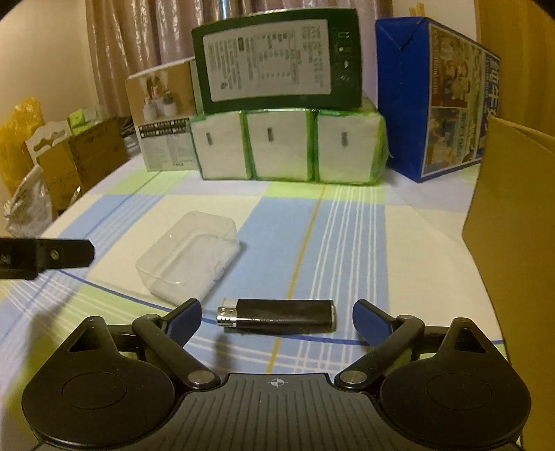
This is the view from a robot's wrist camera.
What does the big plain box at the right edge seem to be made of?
Cardboard, by the look of it.
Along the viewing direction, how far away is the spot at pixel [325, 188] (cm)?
about 31.9 centimeters
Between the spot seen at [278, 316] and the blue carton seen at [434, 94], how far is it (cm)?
about 30.9 centimeters
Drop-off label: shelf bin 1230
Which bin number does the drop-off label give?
The label gives bin 1230.
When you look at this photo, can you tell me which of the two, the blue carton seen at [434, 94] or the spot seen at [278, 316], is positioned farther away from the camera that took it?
the blue carton
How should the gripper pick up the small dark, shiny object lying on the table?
Close the fingers gently on its two ends and lift it straight up.
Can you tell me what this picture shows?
A black gripper reaches over a pale tabletop holding a small dark, shiny object and a whitish block, with several boxes and cartons standing behind them.
